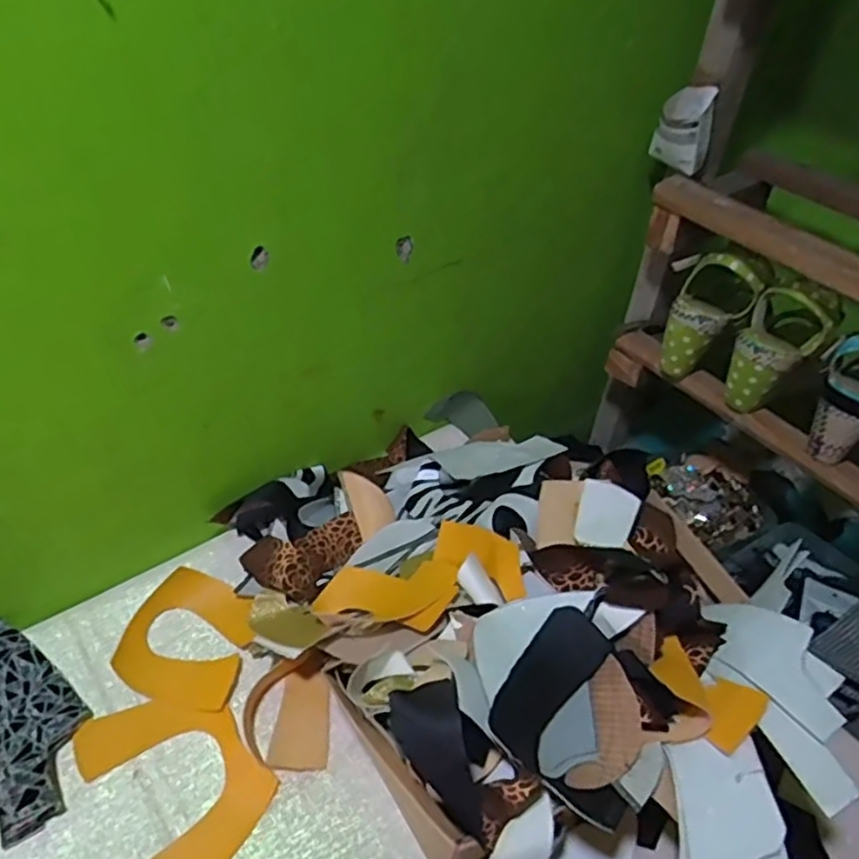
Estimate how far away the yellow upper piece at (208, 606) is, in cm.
63.9
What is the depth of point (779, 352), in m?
0.702
